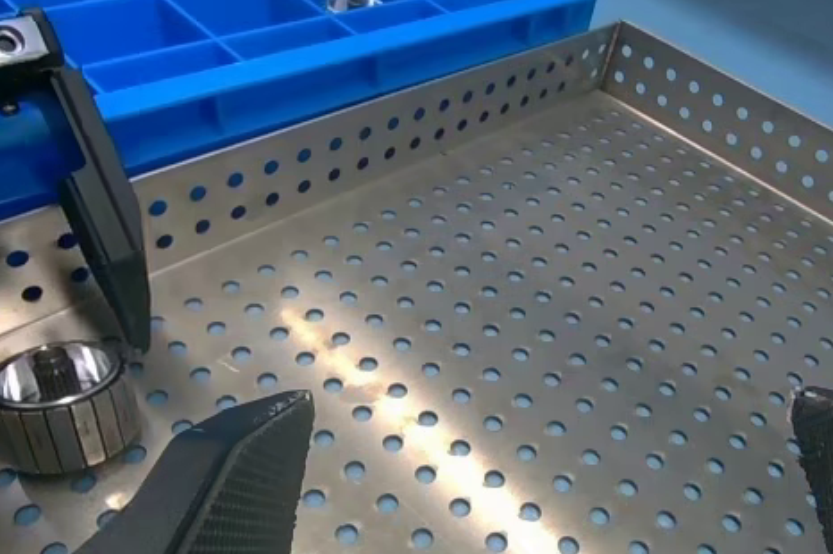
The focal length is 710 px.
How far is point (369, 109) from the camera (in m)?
0.34
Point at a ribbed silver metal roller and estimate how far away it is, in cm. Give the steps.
Pixel: (59, 406)
Edges: (41, 347), (82, 469)
Size in the image = √((82 − 41)² + (469 − 347)²) = 129 px
True size ≈ 4.2 cm
Distance from the camera = focal length × true size / size in the image = 710 × 4.2 / 129 = 23.1 cm
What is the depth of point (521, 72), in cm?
41.1
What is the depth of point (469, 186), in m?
0.38
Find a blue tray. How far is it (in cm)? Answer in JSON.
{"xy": [158, 63], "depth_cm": 32.9}
